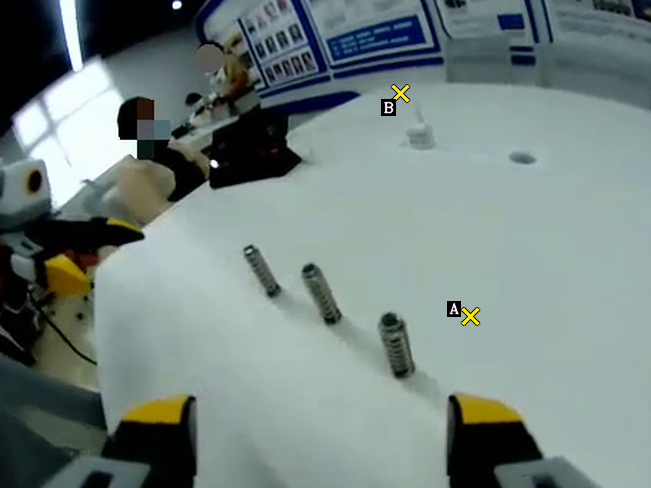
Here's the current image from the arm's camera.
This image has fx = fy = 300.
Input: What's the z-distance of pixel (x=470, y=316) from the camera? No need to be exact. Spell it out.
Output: Two hundred one millimetres.
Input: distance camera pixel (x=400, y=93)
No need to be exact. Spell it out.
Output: Nine hundred seven millimetres.
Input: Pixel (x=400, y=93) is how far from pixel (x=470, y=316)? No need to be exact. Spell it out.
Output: Nine hundred seventeen millimetres.
